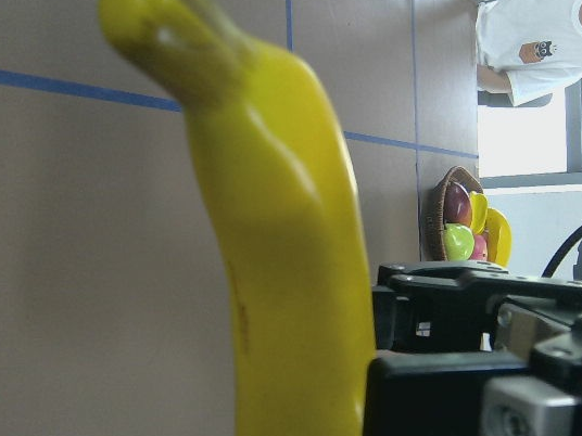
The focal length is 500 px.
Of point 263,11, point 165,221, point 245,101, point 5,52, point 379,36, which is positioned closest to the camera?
point 245,101

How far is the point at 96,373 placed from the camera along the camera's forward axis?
0.40 m

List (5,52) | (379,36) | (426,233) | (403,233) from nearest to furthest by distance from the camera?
(5,52)
(379,36)
(403,233)
(426,233)

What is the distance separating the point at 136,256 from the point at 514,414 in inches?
14.49

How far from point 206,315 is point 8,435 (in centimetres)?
20.3

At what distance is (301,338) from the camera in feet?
0.40

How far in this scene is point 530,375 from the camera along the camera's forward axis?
4.53 inches

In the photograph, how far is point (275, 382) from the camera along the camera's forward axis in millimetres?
123

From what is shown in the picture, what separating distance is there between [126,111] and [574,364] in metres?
0.39

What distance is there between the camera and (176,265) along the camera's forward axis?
1.534ft

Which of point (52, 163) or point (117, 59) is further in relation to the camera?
point (117, 59)

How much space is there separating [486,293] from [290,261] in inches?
4.76

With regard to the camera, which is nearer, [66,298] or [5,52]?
[5,52]

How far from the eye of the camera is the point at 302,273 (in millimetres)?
121

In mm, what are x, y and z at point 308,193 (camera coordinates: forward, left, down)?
(118, -4, -6)

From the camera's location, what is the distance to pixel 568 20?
176.6 cm

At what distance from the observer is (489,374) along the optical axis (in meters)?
0.12

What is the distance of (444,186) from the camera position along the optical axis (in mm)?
961

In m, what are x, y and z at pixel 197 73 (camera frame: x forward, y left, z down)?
(0.107, 0.020, -0.031)

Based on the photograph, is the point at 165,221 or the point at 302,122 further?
the point at 165,221

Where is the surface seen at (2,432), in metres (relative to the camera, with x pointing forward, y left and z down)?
(0.336, 0.200, 0.149)

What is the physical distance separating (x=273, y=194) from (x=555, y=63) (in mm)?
2016

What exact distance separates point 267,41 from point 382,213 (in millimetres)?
358
